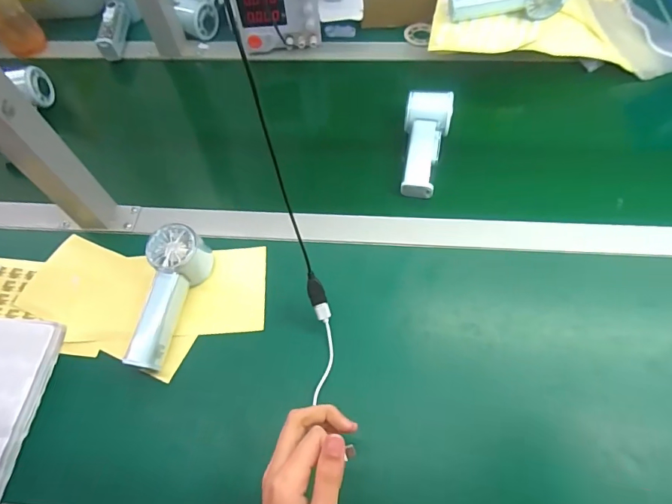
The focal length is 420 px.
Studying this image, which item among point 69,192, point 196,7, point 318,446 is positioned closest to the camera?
point 318,446

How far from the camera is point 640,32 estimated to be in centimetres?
67.3

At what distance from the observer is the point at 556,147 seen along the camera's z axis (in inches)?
31.27

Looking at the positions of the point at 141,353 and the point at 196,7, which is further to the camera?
the point at 196,7

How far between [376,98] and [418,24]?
5.51 inches

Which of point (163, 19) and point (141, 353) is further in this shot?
point (163, 19)

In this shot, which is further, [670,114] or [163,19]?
[670,114]

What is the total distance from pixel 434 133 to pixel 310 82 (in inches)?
12.81

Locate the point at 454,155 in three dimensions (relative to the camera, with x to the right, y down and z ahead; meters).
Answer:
(0.234, -0.191, 0.833)

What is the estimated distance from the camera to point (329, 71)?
2.510ft

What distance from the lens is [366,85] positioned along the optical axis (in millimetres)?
776

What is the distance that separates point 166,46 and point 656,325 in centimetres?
79.8

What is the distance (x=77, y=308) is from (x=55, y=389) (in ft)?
0.30

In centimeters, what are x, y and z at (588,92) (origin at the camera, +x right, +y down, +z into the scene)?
(43.8, -27.6, 72.9)

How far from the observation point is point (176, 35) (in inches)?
27.15

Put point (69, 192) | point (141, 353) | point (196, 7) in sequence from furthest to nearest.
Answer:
point (196, 7) > point (69, 192) > point (141, 353)

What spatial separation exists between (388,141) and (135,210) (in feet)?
1.64

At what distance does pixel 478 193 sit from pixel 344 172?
0.919 ft

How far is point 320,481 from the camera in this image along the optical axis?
286mm

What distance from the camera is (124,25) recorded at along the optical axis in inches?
29.24

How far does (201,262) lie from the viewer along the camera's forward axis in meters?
0.47

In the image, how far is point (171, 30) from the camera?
67.8 centimetres

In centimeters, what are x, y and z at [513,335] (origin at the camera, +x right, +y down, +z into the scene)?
(19.0, 8.9, 45.1)
